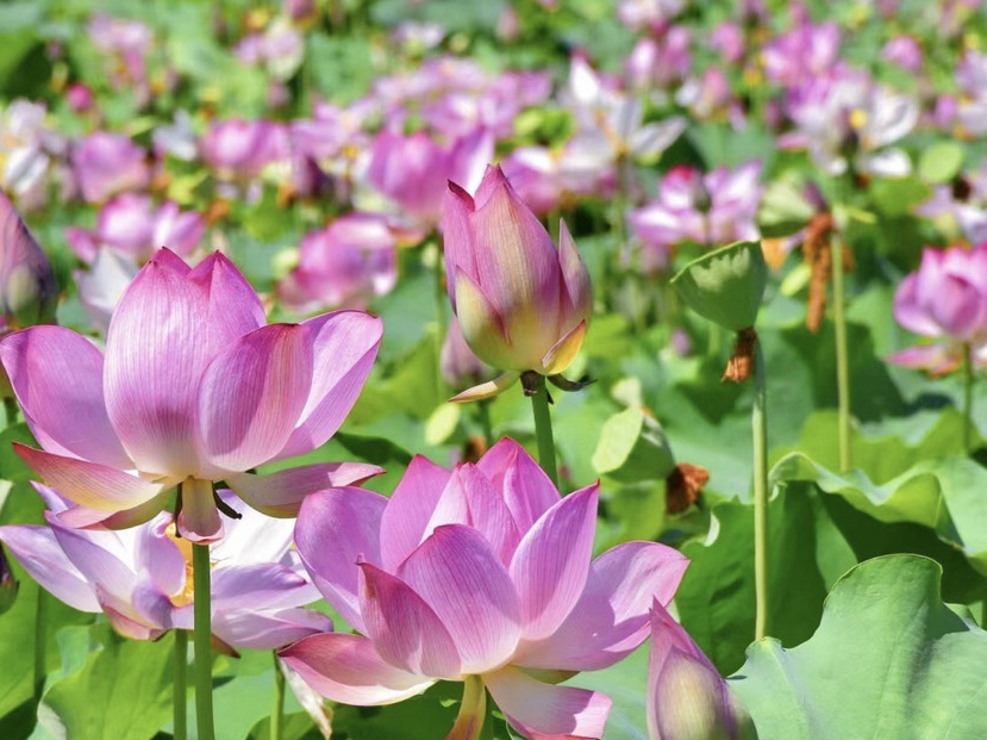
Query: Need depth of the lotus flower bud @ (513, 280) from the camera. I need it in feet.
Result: 5.6
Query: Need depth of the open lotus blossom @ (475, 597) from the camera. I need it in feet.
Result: 4.9
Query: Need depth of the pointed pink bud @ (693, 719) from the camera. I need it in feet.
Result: 4.6
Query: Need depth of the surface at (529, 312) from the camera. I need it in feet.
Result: 5.6
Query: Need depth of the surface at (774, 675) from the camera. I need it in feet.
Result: 6.0
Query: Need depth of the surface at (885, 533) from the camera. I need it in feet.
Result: 7.6
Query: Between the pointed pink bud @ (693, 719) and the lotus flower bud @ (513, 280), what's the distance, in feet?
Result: 1.3
